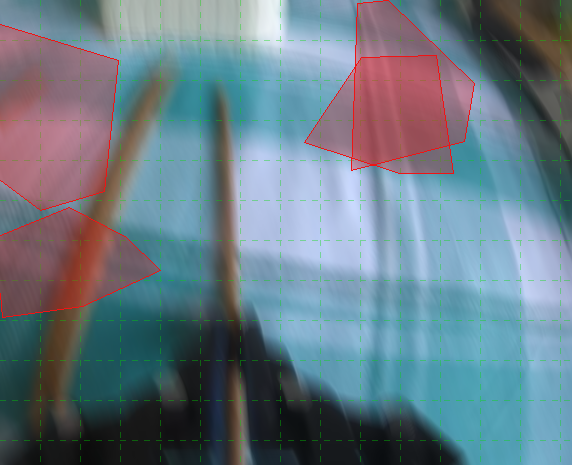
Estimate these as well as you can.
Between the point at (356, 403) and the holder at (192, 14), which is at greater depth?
the holder at (192, 14)
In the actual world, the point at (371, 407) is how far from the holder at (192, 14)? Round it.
28 centimeters
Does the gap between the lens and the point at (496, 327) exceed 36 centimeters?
no
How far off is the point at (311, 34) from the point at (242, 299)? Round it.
26 centimeters
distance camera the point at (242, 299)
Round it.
13 centimeters
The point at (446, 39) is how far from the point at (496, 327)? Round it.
40 centimeters
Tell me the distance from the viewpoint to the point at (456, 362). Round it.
13 centimeters
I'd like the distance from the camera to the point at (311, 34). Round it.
28 centimeters
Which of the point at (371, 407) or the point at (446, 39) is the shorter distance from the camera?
the point at (371, 407)
